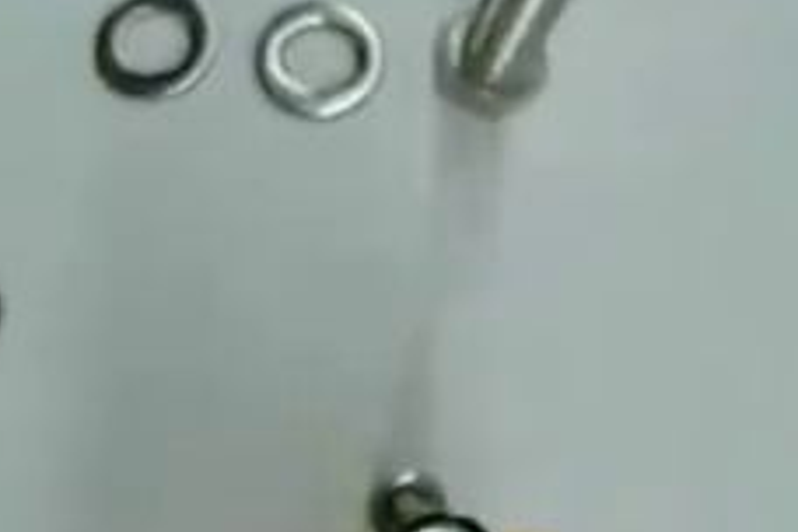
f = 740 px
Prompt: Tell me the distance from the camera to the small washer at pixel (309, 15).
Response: 8.2 inches

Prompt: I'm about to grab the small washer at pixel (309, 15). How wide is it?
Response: 1.4 inches

